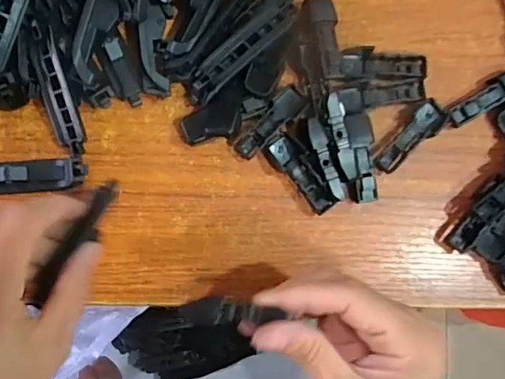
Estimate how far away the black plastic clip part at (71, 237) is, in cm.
24.7
